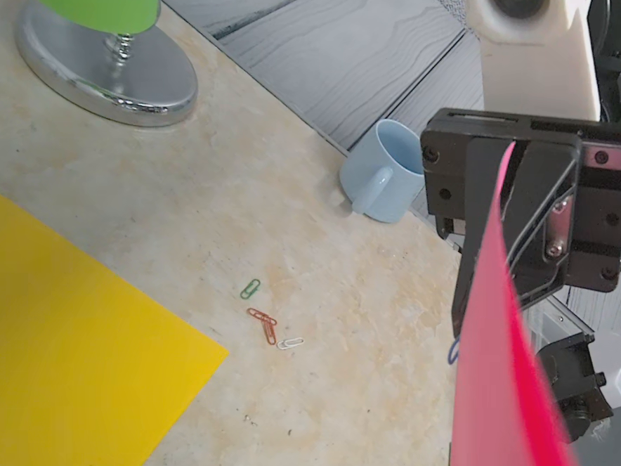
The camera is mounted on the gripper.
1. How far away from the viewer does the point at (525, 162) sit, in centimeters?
16.8 cm
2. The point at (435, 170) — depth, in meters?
0.208 m
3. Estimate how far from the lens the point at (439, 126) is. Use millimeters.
197 mm
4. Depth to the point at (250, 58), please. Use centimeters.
75.8 cm
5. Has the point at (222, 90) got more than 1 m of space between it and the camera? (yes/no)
No
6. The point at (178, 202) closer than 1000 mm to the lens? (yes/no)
Yes
